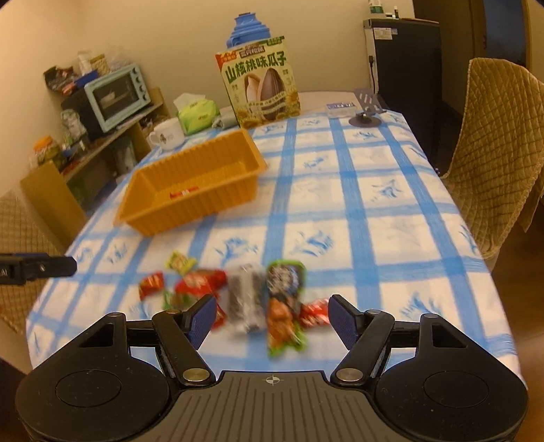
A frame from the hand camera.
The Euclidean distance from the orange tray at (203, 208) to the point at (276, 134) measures 0.329 m.
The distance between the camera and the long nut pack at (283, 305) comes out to 0.255 m.
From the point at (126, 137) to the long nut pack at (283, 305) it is 1.416 m.
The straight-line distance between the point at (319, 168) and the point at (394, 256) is 0.245 m.
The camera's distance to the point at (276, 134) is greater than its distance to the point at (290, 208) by 0.243 m.
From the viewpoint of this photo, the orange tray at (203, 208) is 0.427 m away.
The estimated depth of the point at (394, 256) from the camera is 0.300 m.
